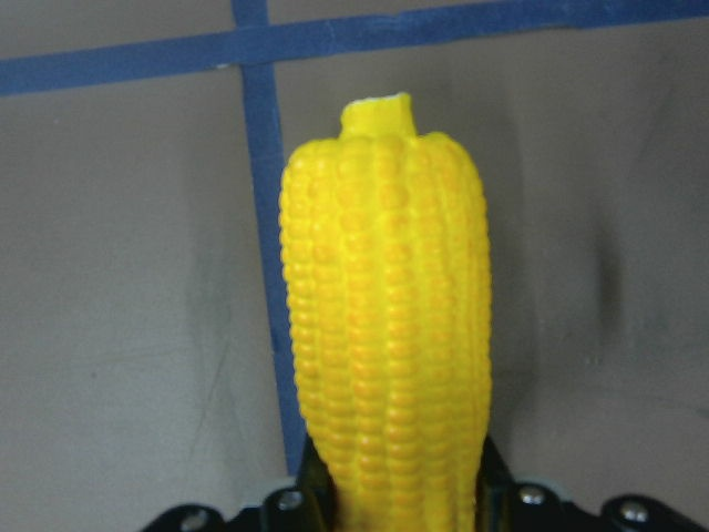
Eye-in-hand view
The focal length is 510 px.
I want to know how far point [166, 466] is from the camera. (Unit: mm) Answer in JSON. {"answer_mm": 167}
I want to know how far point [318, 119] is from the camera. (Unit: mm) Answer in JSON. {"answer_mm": 150}
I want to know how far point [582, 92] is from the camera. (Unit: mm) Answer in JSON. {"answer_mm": 148}
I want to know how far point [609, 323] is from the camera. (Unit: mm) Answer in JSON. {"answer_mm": 157}
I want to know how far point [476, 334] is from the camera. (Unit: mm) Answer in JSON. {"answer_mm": 115}
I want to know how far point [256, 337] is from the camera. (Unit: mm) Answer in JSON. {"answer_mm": 160}
